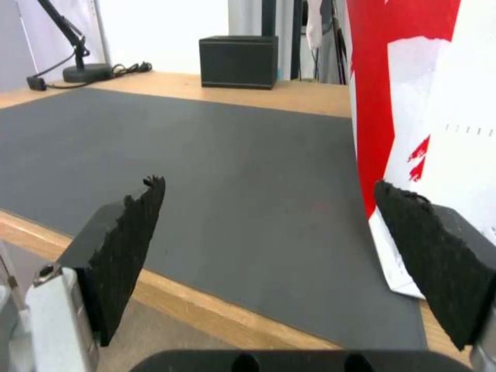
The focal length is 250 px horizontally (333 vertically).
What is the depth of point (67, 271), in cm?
7.3
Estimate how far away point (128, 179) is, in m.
0.356
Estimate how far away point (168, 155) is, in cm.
40.7
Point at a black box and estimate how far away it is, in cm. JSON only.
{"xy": [233, 61], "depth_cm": 68.3}
